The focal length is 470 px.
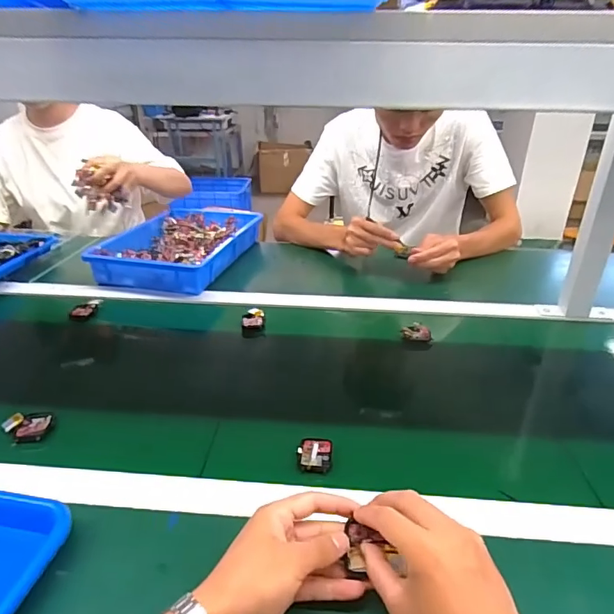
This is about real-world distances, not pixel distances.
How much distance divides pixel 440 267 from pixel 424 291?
0.227 feet

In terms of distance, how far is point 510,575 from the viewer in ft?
1.326

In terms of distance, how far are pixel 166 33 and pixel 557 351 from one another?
0.801 meters

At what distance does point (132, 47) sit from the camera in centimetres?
30.9

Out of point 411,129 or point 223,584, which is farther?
point 411,129

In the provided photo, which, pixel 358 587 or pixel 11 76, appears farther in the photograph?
pixel 358 587

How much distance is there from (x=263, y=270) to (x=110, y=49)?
74.0 cm

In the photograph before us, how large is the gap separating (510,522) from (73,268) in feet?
3.049

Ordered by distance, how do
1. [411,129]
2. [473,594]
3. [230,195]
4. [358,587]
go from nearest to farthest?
[473,594], [358,587], [411,129], [230,195]

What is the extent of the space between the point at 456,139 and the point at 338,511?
88.2cm

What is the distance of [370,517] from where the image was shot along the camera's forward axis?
0.355 meters

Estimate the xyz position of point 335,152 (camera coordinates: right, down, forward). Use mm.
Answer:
(68, -363, 1105)

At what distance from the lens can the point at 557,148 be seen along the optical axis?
2256mm

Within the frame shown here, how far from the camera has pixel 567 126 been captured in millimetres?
2201

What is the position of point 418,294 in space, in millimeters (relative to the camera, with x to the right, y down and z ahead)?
(224, -24, 942)

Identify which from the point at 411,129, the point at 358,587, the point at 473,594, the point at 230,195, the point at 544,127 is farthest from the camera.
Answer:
the point at 230,195

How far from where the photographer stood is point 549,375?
855 millimetres

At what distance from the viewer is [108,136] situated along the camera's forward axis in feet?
3.811

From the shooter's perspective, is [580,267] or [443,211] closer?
[580,267]

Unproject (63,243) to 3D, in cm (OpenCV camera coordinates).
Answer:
(-55.0, -14.2, 106.0)

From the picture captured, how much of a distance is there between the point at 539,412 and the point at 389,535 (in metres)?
0.662

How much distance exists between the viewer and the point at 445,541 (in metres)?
0.317

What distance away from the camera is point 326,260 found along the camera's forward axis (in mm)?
1044
